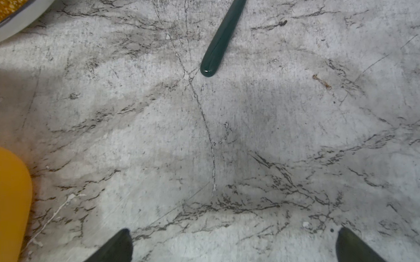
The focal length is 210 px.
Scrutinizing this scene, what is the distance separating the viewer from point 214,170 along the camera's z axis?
0.172 meters

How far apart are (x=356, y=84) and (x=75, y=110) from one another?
0.246 m

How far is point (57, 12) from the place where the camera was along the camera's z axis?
22.1cm

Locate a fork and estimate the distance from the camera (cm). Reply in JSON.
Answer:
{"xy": [224, 34], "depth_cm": 18.6}

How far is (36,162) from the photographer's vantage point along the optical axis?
19.0 centimetres

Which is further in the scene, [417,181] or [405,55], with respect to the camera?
[405,55]

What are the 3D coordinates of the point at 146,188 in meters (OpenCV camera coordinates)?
(-0.048, 0.042, 0.175)

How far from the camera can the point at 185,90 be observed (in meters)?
0.189

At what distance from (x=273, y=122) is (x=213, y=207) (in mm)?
81

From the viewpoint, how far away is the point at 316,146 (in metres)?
0.165

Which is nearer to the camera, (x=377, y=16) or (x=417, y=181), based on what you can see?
(x=417, y=181)

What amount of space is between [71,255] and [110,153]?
73 mm

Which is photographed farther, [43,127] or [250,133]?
[43,127]

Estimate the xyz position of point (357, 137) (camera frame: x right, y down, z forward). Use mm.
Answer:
(124, 5, 163)

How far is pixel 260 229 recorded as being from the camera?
0.520 ft

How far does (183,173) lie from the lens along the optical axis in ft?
0.571

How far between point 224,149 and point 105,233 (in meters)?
0.106

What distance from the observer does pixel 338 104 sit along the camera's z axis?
17.0 cm
